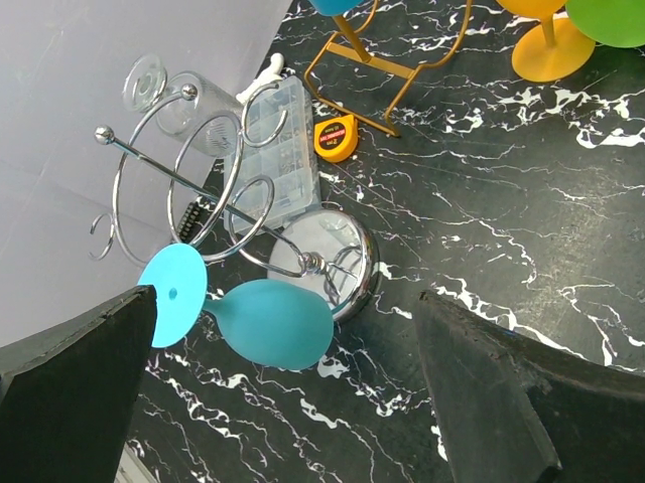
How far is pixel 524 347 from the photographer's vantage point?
95mm

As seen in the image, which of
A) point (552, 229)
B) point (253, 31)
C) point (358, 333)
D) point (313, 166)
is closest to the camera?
point (552, 229)

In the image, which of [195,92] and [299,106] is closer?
[195,92]

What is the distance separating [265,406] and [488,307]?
0.913ft

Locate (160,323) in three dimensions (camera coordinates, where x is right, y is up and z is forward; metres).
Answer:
(-0.115, -0.058, 0.299)

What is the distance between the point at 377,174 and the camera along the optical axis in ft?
1.761

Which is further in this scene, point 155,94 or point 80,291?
point 80,291

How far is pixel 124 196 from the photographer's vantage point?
0.607m

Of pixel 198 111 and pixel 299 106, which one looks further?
pixel 299 106

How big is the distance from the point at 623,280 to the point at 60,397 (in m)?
0.423

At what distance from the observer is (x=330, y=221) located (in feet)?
1.744

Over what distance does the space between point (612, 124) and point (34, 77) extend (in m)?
0.616

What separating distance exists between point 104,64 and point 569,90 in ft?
1.771

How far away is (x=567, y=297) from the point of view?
1.298 ft

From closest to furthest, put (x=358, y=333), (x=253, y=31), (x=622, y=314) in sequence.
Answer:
(x=622, y=314) → (x=358, y=333) → (x=253, y=31)

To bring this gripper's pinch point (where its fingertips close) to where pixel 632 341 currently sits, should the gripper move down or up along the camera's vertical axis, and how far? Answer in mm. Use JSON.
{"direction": "down", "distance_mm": 61}

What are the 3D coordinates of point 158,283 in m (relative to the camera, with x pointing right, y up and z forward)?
(-0.122, -0.031, 0.315)

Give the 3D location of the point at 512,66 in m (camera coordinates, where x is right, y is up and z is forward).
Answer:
(0.205, 0.190, 0.488)

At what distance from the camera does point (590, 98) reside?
438mm

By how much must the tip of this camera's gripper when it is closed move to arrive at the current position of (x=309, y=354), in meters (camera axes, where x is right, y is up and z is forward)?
(0.002, -0.084, 0.247)

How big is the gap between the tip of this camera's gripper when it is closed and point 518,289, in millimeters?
334

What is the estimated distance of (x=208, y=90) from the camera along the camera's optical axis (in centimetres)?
41.4

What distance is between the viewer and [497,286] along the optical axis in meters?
0.428

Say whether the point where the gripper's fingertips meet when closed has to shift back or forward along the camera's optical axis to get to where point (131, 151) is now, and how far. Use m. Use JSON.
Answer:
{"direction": "forward", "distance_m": 0.165}

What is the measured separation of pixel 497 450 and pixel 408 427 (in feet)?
1.195

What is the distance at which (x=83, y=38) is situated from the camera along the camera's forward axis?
0.514 meters

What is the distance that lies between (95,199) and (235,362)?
29.6cm
